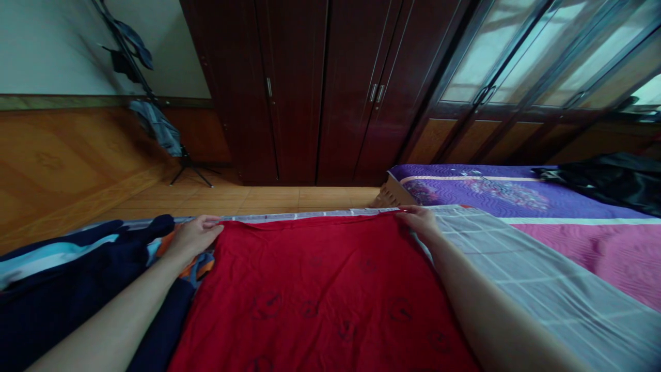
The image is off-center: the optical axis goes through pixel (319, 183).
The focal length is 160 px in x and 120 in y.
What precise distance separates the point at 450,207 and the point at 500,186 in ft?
2.647

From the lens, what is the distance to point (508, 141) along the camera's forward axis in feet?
4.383

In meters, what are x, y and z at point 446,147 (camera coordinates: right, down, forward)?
(1.123, -0.427, 1.425)

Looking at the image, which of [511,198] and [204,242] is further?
[511,198]

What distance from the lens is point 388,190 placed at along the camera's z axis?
1161 mm

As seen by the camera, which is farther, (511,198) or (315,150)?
(315,150)

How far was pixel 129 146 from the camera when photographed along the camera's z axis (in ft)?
4.597

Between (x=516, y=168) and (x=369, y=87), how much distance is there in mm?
1262

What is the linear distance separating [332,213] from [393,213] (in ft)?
0.498

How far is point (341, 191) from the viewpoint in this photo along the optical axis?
5.452ft

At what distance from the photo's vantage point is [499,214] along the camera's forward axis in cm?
72.0

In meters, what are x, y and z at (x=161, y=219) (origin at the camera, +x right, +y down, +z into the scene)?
(-0.353, 0.104, 0.358)

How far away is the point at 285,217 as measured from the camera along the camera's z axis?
39.9cm

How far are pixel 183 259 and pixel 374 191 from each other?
1635mm

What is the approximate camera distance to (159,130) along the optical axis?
1192 millimetres

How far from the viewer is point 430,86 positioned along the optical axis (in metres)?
1.069

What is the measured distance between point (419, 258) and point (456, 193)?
762 mm

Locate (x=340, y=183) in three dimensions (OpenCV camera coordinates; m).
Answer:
(0.218, 0.000, 1.671)

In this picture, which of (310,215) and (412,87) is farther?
(412,87)

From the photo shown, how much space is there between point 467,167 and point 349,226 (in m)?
1.218

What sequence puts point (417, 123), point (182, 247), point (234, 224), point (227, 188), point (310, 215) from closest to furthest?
point (182, 247)
point (234, 224)
point (310, 215)
point (417, 123)
point (227, 188)

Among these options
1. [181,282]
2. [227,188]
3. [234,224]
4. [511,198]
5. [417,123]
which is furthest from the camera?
[227,188]

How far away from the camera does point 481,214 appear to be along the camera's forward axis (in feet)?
1.427
